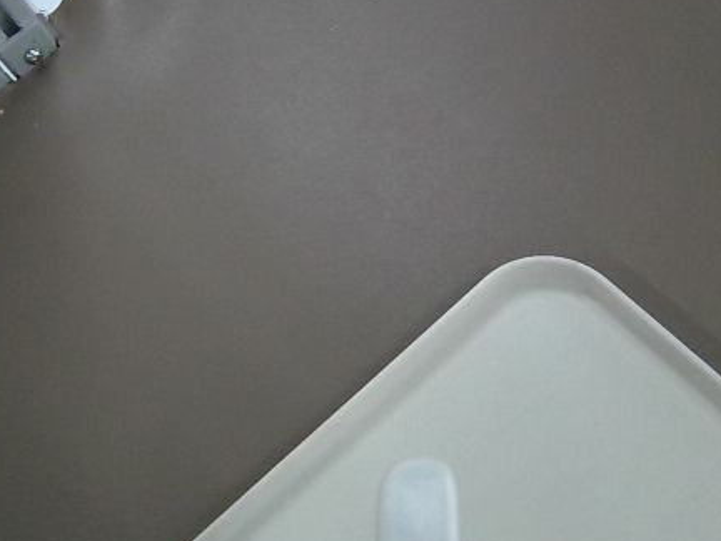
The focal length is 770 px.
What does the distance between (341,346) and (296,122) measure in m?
0.120

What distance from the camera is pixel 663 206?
13.26 inches

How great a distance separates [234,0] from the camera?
0.422 m

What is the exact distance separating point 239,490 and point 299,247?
0.109 meters

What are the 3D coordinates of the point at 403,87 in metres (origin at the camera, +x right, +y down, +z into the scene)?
(0.021, -0.091, 0.383)

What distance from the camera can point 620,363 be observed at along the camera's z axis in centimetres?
31.1

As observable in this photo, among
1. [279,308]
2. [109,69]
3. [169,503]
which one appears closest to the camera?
[169,503]

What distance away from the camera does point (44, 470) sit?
13.09 inches

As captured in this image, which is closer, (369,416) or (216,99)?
(369,416)

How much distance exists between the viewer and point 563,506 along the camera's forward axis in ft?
0.964

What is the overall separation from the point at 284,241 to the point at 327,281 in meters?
0.030

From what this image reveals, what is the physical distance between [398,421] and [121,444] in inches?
4.69

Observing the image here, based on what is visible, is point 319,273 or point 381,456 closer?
point 381,456

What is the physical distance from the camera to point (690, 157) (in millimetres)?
344

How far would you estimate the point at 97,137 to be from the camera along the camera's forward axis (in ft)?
1.305

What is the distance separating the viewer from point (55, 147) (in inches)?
15.72

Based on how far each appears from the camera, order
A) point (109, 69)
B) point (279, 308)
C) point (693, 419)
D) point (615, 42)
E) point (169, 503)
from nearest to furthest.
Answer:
point (693, 419) → point (169, 503) → point (279, 308) → point (615, 42) → point (109, 69)

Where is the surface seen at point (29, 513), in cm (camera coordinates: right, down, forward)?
(-13.9, 10.2, 32.6)

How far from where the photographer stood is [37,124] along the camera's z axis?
407 millimetres

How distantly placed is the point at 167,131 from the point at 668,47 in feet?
0.823

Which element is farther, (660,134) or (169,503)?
(660,134)

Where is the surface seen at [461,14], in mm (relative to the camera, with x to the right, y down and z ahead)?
(52, -133, 395)

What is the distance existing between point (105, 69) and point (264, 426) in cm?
22.0
